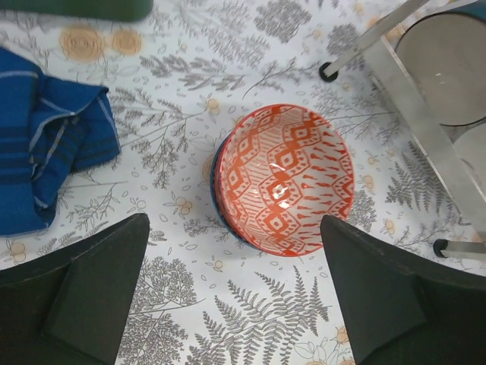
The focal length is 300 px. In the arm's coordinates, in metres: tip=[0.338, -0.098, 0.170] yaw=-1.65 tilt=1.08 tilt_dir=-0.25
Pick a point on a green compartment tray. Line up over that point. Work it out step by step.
Green compartment tray: pixel (135, 13)
Where the gripper would land: (189, 229)
Gap right in the image ~ -0.063 m
Gap up in the image ~ 0.205 m
Image right, in the arm's axes = (cos(yaw), sin(yaw)) = (cos(-1.65), sin(-1.65)) = (-0.079, -0.997)
Image up, in the arm's axes = (-sin(yaw), cos(yaw)) = (0.997, -0.079)
Move = gap right * image right + gap up * image up = -0.063 * (-0.079, -0.997) + 0.205 * (0.997, -0.079) = (0.209, 0.047) m
Target = tip + move = (0.338, -0.098) + (0.209, 0.047) = (0.547, -0.051) m
Distance to move = sqrt(0.209**2 + 0.047**2) = 0.214 m
Lined up before moving (within 0.02 m)? 0.214 >= 0.02, so no
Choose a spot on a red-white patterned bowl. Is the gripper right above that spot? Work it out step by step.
Red-white patterned bowl: pixel (284, 167)
Where the gripper would land: (189, 229)
Gap right in the image ~ 0.078 m
Gap up in the image ~ 0.056 m
Image right, in the arm's axes = (cos(yaw), sin(yaw)) = (cos(-1.65), sin(-1.65)) = (-0.079, -0.997)
Image up, in the arm's axes = (-sin(yaw), cos(yaw)) = (0.997, -0.079)
Move = gap right * image right + gap up * image up = 0.078 * (-0.079, -0.997) + 0.056 * (0.997, -0.079) = (0.050, -0.082) m
Target = tip + move = (0.338, -0.098) + (0.050, -0.082) = (0.388, -0.180) m
Distance to move = sqrt(0.050**2 + (-0.082)**2) = 0.096 m
Lined up (within 0.02 m)? 0.096 >= 0.02, so no
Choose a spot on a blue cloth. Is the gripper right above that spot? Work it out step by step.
Blue cloth: pixel (58, 129)
Where the gripper would land: (189, 229)
Gap right in the image ~ -0.113 m
Gap up in the image ~ 0.075 m
Image right, in the arm's axes = (cos(yaw), sin(yaw)) = (cos(-1.65), sin(-1.65)) = (-0.079, -0.997)
Image up, in the arm's axes = (-sin(yaw), cos(yaw)) = (0.997, -0.079)
Move = gap right * image right + gap up * image up = -0.113 * (-0.079, -0.997) + 0.075 * (0.997, -0.079) = (0.084, 0.107) m
Target = tip + move = (0.338, -0.098) + (0.084, 0.107) = (0.422, 0.009) m
Distance to move = sqrt(0.084**2 + 0.107**2) = 0.136 m
Lined up (within 0.02 m)? 0.136 >= 0.02, so no
